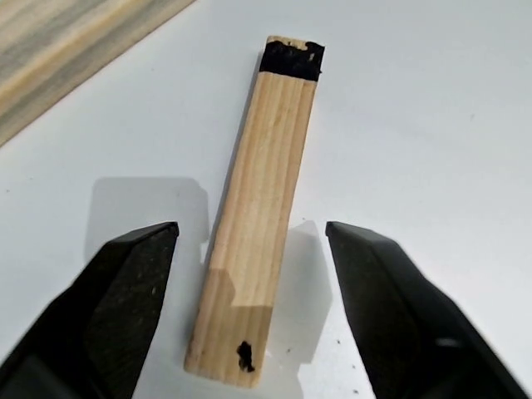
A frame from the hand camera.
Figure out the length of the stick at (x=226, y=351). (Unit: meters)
I'd guess 0.146 meters.
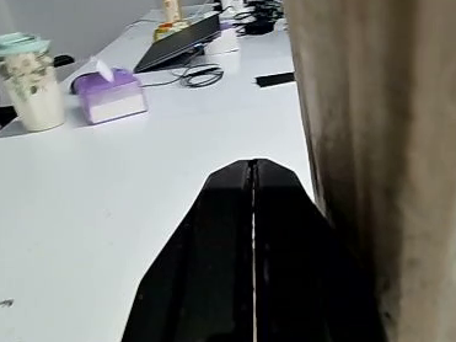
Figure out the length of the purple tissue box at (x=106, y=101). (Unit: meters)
I'd guess 0.102 meters.
